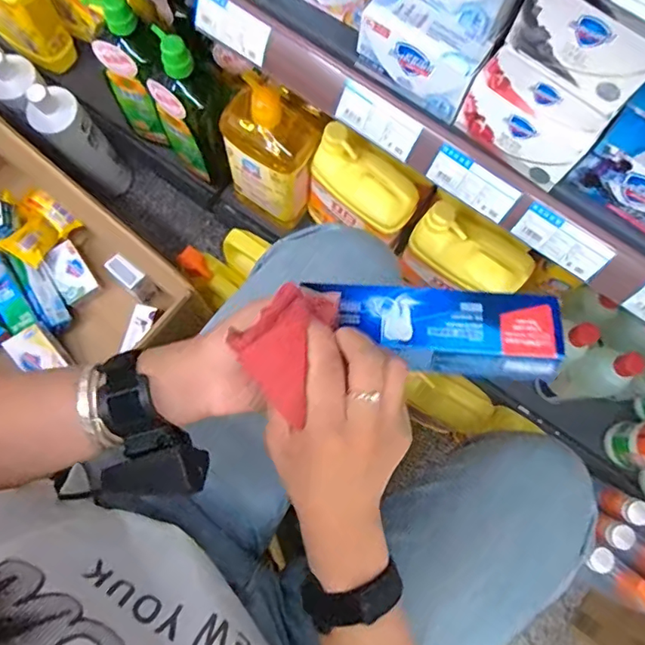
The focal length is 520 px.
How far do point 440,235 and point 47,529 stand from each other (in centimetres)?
51.1

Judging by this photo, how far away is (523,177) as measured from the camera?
1.431 feet

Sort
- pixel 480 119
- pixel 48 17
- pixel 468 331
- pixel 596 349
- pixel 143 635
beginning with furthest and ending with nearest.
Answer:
1. pixel 48 17
2. pixel 596 349
3. pixel 480 119
4. pixel 468 331
5. pixel 143 635

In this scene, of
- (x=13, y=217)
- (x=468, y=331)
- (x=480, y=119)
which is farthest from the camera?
(x=13, y=217)

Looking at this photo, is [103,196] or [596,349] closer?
[596,349]

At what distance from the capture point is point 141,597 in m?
0.324

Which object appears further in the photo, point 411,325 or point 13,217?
point 13,217

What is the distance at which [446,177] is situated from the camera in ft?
1.527

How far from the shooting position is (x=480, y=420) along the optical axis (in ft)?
2.401

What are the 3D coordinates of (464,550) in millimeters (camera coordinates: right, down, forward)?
(129, 206, 473)

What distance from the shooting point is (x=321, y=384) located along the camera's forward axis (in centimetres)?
30.2

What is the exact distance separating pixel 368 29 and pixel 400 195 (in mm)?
252

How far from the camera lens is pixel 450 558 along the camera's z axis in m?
0.472

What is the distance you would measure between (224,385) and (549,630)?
80.0 centimetres

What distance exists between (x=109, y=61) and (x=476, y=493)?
2.248ft

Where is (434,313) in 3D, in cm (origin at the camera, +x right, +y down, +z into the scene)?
(7.7, -0.6, 35.9)

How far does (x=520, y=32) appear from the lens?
1.234ft

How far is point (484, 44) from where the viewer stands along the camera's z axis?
1.299 ft

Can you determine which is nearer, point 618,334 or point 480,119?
point 480,119

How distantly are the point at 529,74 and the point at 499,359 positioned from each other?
0.712 ft

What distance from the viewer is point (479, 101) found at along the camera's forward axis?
1.335ft

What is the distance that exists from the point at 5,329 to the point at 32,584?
2.422ft

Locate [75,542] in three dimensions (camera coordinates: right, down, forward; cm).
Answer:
(-16.1, 14.3, 34.0)
